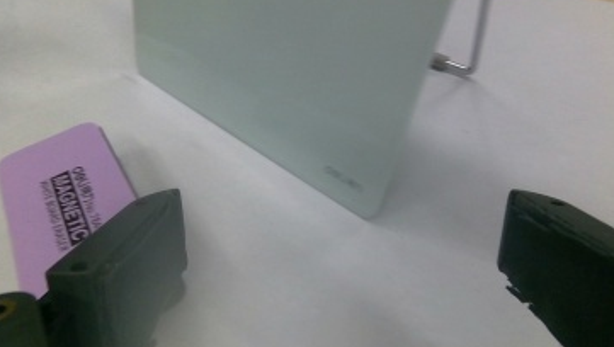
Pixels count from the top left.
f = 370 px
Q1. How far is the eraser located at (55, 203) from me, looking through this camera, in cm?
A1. 16.1 centimeters

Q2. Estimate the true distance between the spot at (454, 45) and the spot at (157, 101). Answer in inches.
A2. 8.5 inches

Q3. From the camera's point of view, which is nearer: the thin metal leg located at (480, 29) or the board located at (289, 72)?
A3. the board

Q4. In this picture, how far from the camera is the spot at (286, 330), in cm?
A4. 14.6 centimeters

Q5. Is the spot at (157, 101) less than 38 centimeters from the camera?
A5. yes

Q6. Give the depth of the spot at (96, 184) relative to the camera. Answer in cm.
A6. 16.6 centimeters

